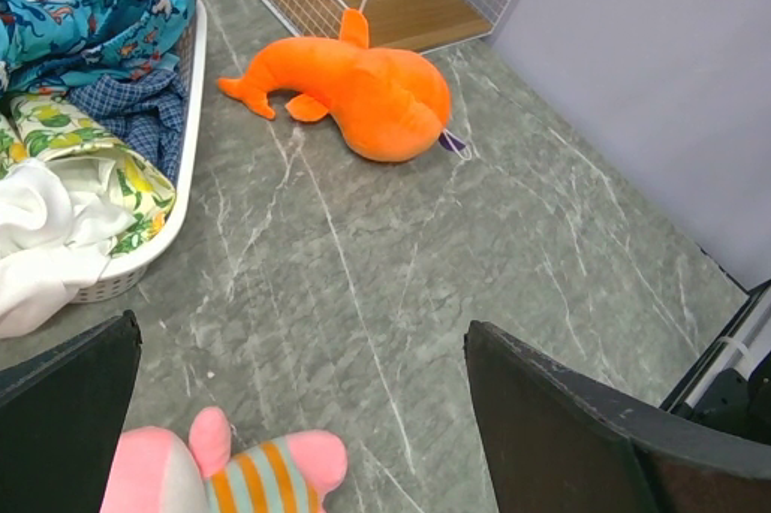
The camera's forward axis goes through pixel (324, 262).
- How is the striped belly positioned relative to the gripper's fingertips? Answer with x, y, z in cm, where the camera axes are x right, y up, z backward.
= (-3.0, -12.7, -19.6)
